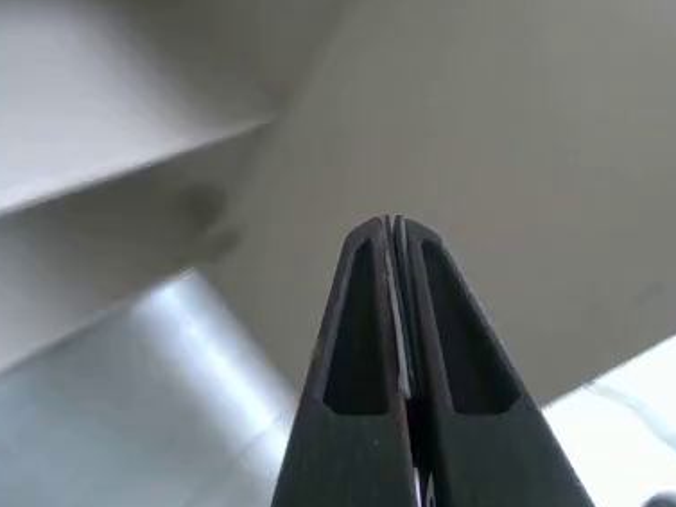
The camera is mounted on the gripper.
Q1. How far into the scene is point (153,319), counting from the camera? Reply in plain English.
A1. Seen from the camera, point (153,319) lies at a depth of 88.0 centimetres.

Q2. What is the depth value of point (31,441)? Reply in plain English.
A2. In this image, the depth of point (31,441) is roughly 69.5 centimetres.

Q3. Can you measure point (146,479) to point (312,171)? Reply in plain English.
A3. The straight-line distance between point (146,479) and point (312,171) is 44.9 centimetres.

